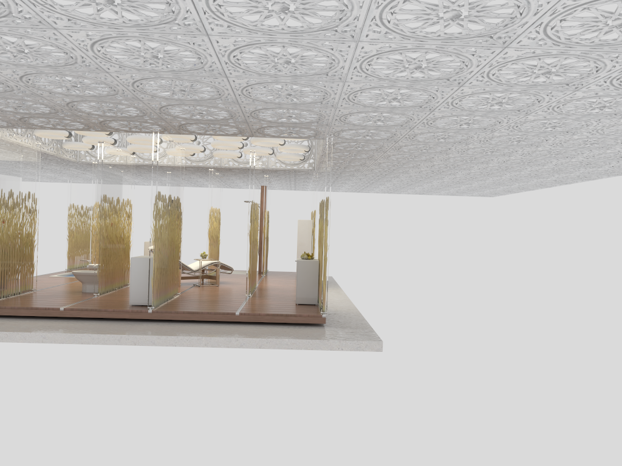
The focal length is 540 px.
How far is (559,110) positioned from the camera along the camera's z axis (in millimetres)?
6615

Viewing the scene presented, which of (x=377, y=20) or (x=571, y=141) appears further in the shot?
(x=571, y=141)

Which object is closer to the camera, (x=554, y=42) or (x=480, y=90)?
(x=554, y=42)

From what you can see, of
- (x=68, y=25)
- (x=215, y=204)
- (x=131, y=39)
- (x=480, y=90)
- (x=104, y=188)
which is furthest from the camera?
(x=215, y=204)

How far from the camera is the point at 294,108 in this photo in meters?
6.96

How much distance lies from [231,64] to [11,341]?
4472 mm

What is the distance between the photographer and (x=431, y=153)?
10442mm

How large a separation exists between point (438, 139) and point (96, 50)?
5698 millimetres

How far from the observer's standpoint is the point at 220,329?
24.1 feet

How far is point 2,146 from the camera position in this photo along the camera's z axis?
8203mm

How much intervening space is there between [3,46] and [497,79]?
15.4 feet

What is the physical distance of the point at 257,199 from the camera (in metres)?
10.3

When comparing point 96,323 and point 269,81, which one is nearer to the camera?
point 269,81

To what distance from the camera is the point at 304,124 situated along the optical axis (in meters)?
8.03

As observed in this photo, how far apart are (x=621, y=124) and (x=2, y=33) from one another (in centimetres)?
738

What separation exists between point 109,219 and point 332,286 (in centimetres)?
593

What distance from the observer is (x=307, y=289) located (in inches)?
345

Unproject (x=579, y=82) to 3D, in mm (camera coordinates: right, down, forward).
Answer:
(2695, -1517, 5413)

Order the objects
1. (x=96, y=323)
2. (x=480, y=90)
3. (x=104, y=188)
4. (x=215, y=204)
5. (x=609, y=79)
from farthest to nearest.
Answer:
(x=215, y=204), (x=104, y=188), (x=96, y=323), (x=480, y=90), (x=609, y=79)

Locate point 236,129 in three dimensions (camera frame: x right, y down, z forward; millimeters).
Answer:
(-1192, -1659, 8628)

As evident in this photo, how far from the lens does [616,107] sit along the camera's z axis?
6406 millimetres

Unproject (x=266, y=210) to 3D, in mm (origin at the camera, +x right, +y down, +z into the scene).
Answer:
(-1133, -586, 13863)

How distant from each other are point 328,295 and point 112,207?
4736 mm
